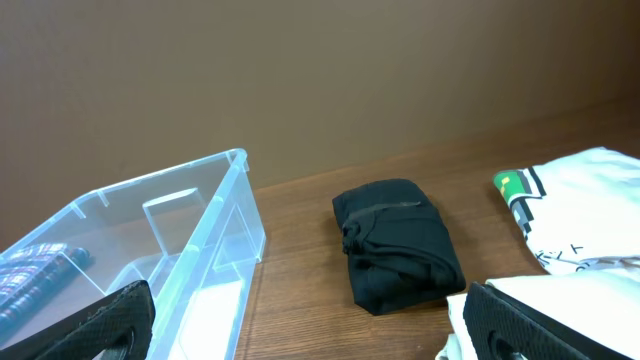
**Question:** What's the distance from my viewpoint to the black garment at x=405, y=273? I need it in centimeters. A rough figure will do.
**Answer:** 29

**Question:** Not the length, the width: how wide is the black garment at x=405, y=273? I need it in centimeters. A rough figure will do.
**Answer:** 10

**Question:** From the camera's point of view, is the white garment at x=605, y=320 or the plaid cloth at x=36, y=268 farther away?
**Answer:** plaid cloth

